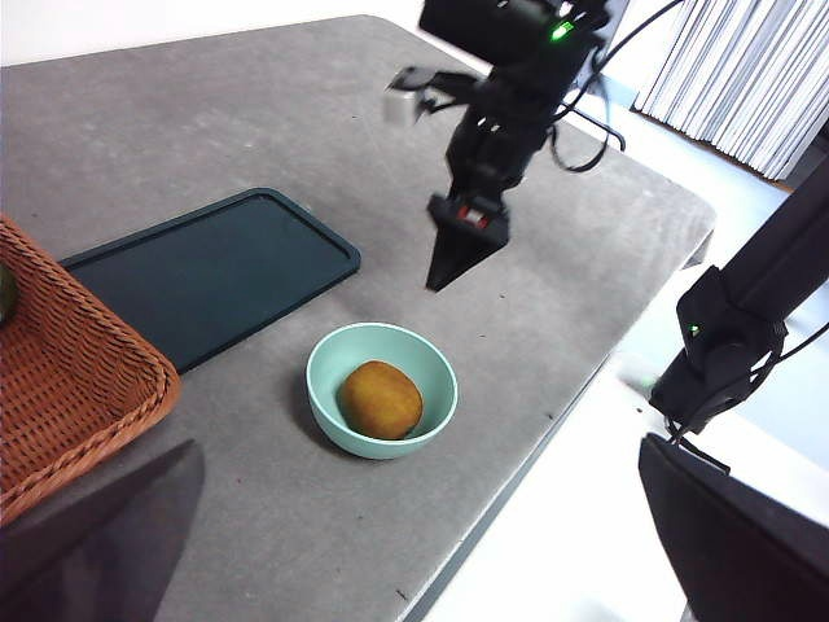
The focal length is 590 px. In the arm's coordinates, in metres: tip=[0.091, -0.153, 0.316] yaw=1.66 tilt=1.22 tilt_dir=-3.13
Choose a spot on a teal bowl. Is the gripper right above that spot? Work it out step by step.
Teal bowl: pixel (330, 403)
Spot straight below the gripper: below the picture
Error right in the picture ≈ -0.017 m
Error up in the picture ≈ 0.244 m
Picture right, in the arm's axes = (cos(yaw), sin(yaw)) = (cos(1.66), sin(1.66)) = (-0.089, 0.996)
Picture up, in the arm's axes = (-sin(yaw), cos(yaw)) = (-0.996, -0.089)
Move = error right × picture right + error up × picture up = -0.017 × (-0.089, 0.996) + 0.244 × (-0.996, -0.089) = (-0.242, -0.039) m
Goal = tip + move = (0.091, -0.153) + (-0.242, -0.039) = (-0.151, -0.192) m
Distance to move = √((-0.242)² + (-0.039)²) = 0.245 m
Lined up (within 0.02 m)? 0.245 ≥ 0.02, so no
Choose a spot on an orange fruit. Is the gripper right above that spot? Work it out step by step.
Orange fruit: pixel (378, 398)
Spot straight below the gripper: below the picture
Error right in the picture ≈ 0.018 m
Error up in the picture ≈ 0.230 m
Picture right, in the arm's axes = (cos(yaw), sin(yaw)) = (cos(1.66), sin(1.66)) = (-0.089, 0.996)
Picture up, in the arm's axes = (-sin(yaw), cos(yaw)) = (-0.996, -0.089)
Move = error right × picture right + error up × picture up = 0.018 × (-0.089, 0.996) + 0.230 × (-0.996, -0.089) = (-0.231, -0.003) m
Goal = tip + move = (0.091, -0.153) + (-0.231, -0.003) = (-0.140, -0.156) m
Distance to move = √((-0.231)² + (-0.003)²) = 0.231 m
Lined up (within 0.02 m)? 0.231 ≥ 0.02, so no
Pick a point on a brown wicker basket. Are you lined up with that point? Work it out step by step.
Brown wicker basket: pixel (71, 376)
Spot straight below the gripper: below the picture
Error right in the picture ≈ -0.211 m
Error up in the picture ≈ 0.230 m
Picture right, in the arm's axes = (cos(yaw), sin(yaw)) = (cos(1.66), sin(1.66)) = (-0.089, 0.996)
Picture up, in the arm's axes = (-sin(yaw), cos(yaw)) = (-0.996, -0.089)
Move = error right × picture right + error up × picture up = -0.211 × (-0.089, 0.996) + 0.230 × (-0.996, -0.089) = (-0.210, -0.231) m
Goal = tip + move = (0.091, -0.153) + (-0.210, -0.231) = (-0.119, -0.384) m
Distance to move = √((-0.210)² + (-0.231)²) = 0.312 m
Lined up (within 0.02 m)? 0.312 ≥ 0.02, so no
